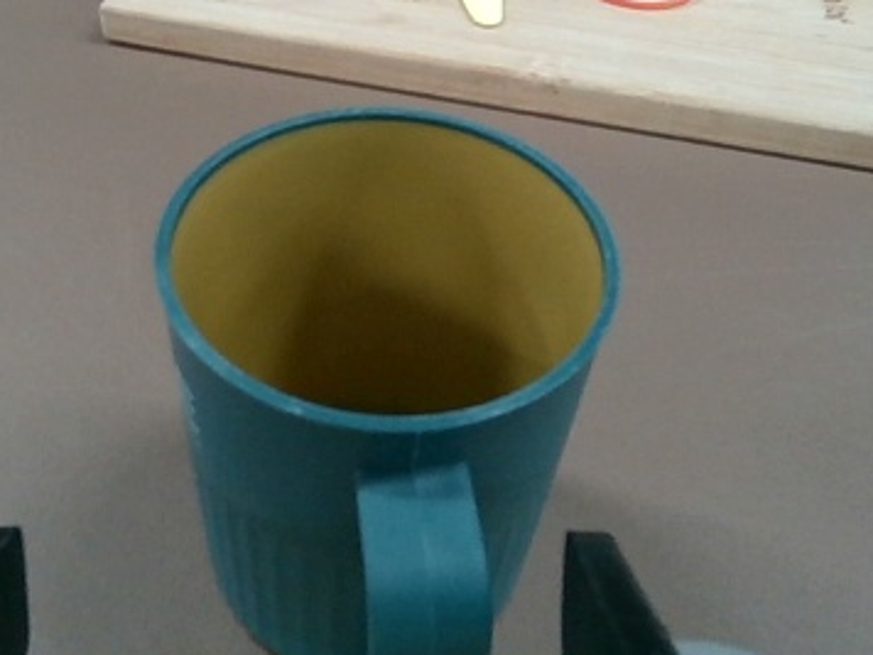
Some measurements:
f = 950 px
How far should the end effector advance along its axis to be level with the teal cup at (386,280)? Approximately 0.069 m.
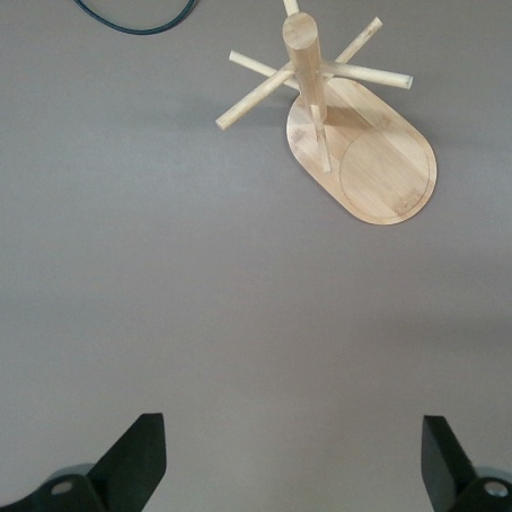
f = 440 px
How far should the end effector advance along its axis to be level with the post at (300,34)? Approximately 0.149 m.
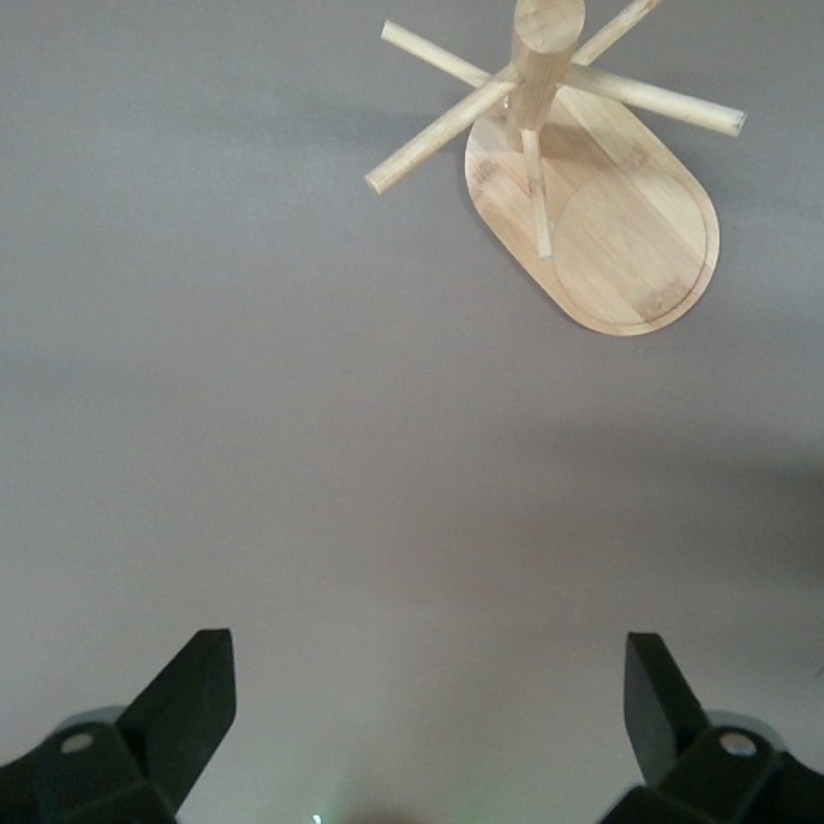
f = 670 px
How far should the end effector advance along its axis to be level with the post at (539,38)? Approximately 0.077 m.
